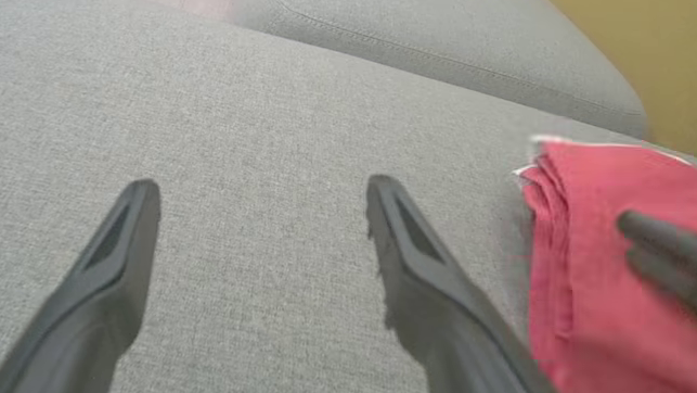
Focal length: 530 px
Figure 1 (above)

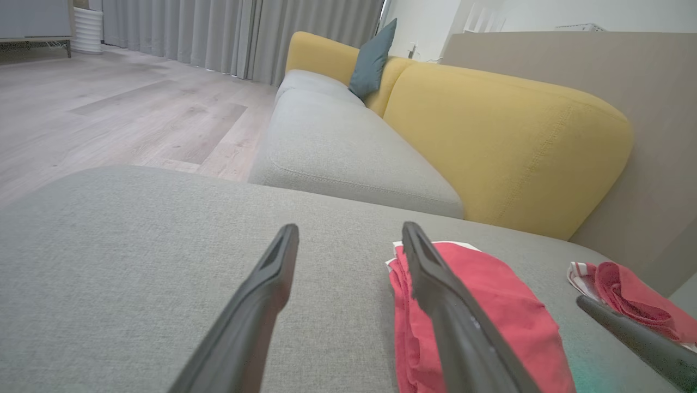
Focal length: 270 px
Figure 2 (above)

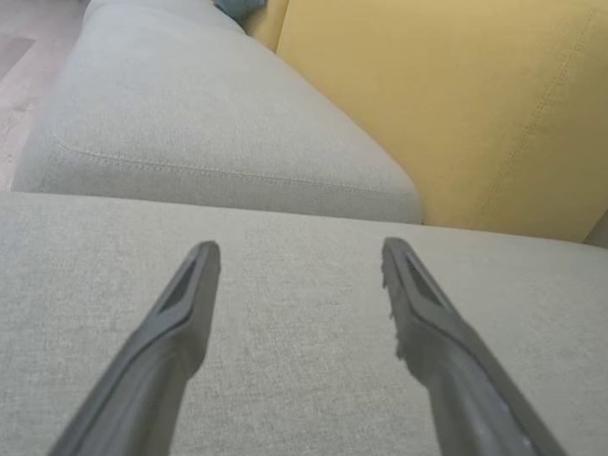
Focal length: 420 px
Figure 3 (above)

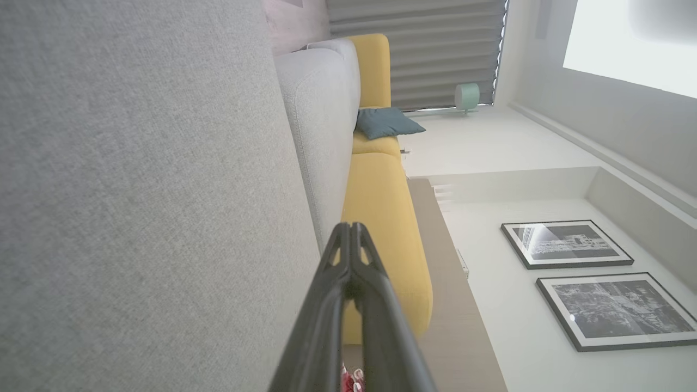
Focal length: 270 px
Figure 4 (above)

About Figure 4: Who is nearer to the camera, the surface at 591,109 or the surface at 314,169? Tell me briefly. The surface at 314,169.
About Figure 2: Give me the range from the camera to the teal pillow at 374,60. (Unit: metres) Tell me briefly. I'd estimate 1.704 metres.
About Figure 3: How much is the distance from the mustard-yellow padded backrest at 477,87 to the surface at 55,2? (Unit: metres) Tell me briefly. About 3.056 metres, straight-line.
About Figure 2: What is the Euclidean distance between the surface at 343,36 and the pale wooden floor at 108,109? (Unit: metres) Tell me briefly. Estimated: 2.702 metres.
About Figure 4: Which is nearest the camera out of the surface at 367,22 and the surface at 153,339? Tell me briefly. The surface at 153,339, it seems.
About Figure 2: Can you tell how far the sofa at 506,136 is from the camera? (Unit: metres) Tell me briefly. It's roughly 0.688 metres from the lens.
